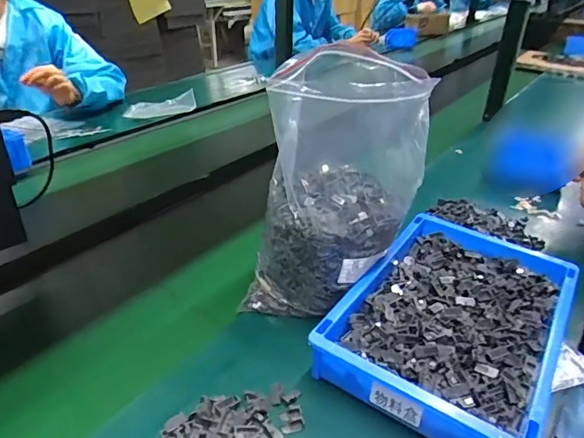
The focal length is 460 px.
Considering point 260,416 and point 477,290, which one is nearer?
point 260,416

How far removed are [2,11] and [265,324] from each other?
3.896 feet

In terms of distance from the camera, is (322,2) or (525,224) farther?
(322,2)

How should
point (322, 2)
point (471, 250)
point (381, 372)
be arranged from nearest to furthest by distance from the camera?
point (381, 372) → point (471, 250) → point (322, 2)

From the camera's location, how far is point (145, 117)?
1.301 m

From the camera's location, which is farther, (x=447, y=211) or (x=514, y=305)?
(x=447, y=211)

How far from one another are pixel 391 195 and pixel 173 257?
0.339 metres

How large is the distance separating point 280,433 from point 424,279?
25.7 centimetres

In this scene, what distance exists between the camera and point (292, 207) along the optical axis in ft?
1.619

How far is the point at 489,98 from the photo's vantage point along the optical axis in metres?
1.176

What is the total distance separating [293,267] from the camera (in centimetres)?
51.8

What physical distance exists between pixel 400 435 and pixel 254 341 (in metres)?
0.193

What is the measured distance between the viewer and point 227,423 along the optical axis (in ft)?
1.391

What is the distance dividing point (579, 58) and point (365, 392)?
224.7cm

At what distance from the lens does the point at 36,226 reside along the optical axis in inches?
34.07

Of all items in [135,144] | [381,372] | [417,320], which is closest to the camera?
[381,372]

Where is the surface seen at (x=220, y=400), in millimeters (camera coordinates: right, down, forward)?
(-70, 177, 449)

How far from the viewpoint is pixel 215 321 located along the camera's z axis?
23.12 inches

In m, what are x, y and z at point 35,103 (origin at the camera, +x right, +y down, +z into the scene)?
(-0.743, -0.336, 1.339)

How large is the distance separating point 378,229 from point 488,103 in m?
0.867

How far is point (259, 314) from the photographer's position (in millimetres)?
573

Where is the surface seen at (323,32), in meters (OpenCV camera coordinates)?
(0.156, -0.909, 2.255)

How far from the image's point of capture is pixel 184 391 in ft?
1.601
